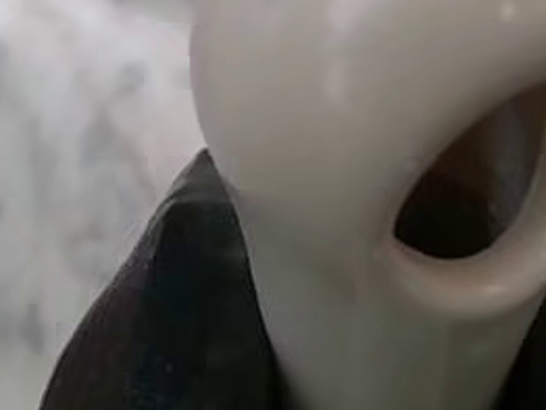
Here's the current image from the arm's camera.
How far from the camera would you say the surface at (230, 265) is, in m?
0.065 m.
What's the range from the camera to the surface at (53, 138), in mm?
674 mm.
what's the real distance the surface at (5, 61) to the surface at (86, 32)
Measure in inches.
2.7 in.
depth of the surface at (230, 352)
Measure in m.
0.060 m.
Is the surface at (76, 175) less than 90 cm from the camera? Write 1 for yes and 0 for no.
1
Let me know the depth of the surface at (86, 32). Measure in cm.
68.3 cm.
